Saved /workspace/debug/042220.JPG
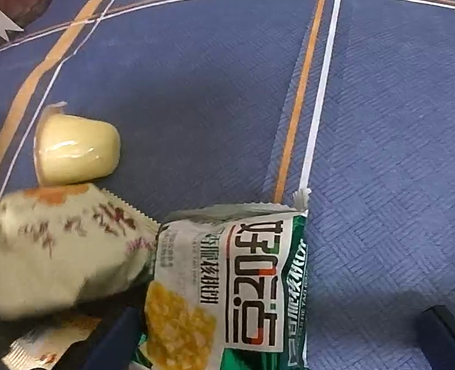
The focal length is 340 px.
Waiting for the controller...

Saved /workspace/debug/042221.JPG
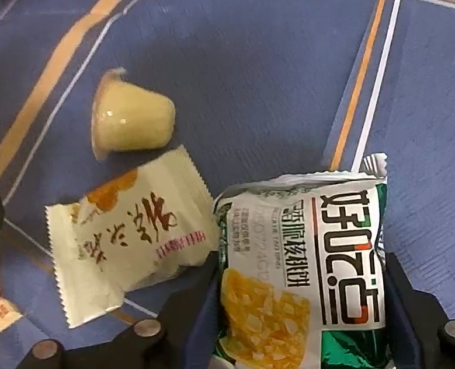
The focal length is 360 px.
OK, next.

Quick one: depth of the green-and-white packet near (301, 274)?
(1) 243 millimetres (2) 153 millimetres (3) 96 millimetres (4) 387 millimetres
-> 3
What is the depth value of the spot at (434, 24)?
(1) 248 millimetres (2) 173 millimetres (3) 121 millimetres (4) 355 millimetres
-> 2
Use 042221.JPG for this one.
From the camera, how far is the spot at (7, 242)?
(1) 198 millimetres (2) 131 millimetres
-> 1
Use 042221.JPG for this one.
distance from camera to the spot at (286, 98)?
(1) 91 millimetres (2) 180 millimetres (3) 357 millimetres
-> 2
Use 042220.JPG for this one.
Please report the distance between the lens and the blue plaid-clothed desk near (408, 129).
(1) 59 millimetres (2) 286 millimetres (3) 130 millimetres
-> 3
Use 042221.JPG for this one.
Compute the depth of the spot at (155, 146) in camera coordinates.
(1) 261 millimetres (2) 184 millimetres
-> 2
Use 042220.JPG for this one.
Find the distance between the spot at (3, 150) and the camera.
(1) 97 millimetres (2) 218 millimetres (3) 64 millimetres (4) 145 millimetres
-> 2
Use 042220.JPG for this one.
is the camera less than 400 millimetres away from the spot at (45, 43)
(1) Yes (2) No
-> 1
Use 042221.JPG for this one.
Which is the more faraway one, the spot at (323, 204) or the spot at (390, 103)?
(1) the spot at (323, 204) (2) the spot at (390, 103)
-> 2
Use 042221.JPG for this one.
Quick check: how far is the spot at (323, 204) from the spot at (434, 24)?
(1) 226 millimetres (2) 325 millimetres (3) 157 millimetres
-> 3
